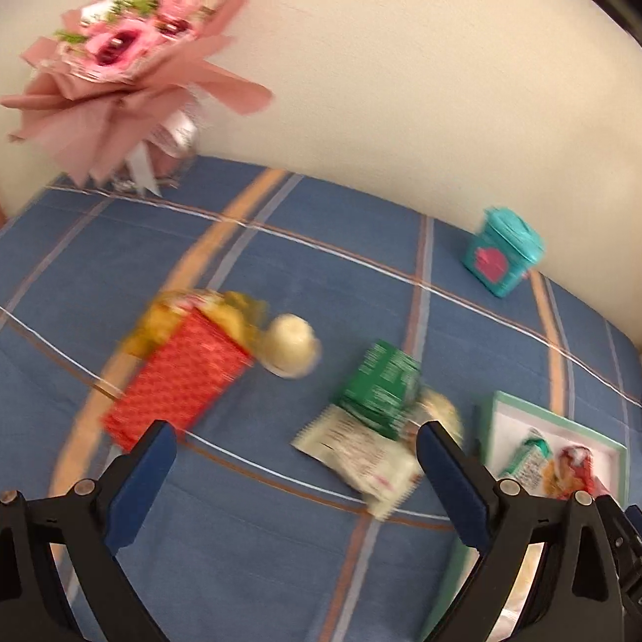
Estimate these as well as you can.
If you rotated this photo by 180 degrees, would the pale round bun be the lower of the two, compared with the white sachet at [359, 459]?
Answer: Yes.
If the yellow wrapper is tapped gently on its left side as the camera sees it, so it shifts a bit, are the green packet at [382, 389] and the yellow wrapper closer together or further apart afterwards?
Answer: Closer together.
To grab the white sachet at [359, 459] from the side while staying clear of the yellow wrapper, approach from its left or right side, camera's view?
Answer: Right.
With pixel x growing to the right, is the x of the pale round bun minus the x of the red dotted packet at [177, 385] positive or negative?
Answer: Positive.
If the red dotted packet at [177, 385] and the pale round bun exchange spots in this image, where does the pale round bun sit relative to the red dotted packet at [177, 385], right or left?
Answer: Left.
